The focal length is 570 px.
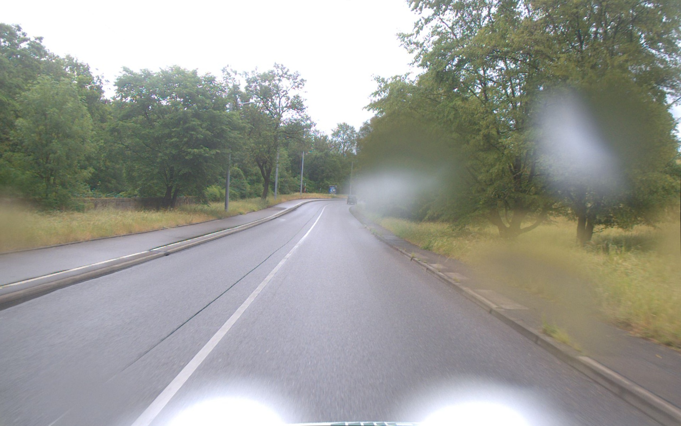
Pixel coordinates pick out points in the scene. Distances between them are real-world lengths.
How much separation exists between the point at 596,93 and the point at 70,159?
21.2 m

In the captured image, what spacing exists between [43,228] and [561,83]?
1707cm

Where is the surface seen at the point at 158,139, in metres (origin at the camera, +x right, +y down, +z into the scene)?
(-12.53, -4.45, 38.29)

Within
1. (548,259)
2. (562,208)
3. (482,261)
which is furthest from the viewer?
(562,208)

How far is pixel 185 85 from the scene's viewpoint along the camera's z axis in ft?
131

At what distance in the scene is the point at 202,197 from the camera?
45.7m

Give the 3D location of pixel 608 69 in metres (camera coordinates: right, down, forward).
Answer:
(8.43, -4.27, 18.37)

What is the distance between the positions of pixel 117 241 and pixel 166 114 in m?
21.3

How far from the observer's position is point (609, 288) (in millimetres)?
8664

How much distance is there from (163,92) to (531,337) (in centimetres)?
3577

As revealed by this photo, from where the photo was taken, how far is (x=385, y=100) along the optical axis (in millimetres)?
26564

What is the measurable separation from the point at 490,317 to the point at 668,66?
16.5 metres

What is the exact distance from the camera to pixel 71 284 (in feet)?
35.6

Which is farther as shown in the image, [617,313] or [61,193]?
[61,193]

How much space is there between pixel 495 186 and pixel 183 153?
25.7 meters

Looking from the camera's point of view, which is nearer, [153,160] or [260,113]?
[153,160]

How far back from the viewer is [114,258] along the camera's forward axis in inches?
585

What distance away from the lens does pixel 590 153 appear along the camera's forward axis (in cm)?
1889

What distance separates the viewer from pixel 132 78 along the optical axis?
4012 centimetres

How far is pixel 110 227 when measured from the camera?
2182cm

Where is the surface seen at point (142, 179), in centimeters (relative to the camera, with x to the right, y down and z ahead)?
(-1365, -193, 3831)

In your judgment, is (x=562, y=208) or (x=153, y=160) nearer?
(x=562, y=208)

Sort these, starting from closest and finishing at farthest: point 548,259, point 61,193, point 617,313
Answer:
point 617,313 → point 548,259 → point 61,193
